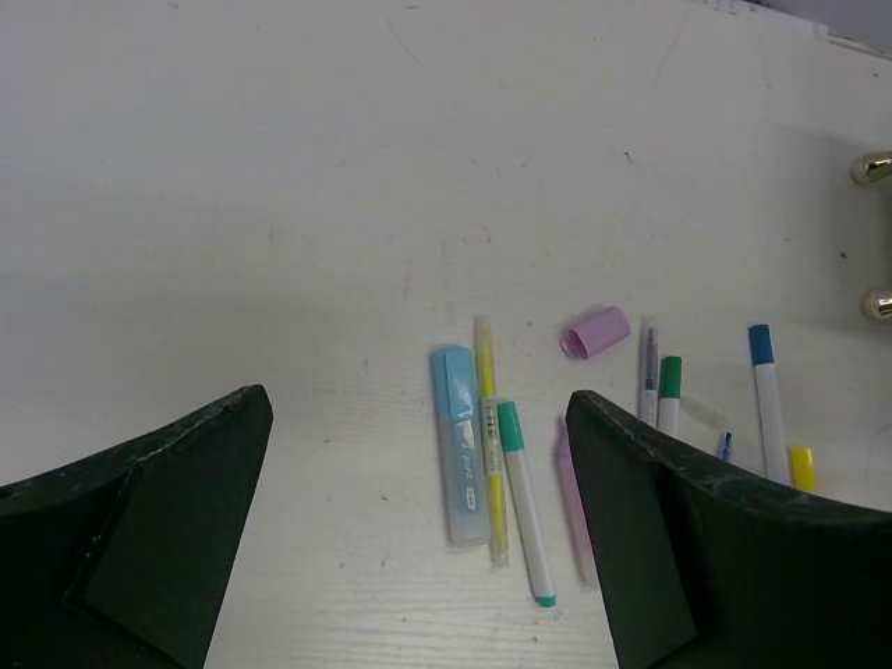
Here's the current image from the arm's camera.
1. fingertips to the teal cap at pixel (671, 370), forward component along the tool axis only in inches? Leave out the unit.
5.6
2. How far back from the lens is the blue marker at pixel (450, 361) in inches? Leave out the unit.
13.2
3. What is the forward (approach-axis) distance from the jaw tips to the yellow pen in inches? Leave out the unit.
2.9
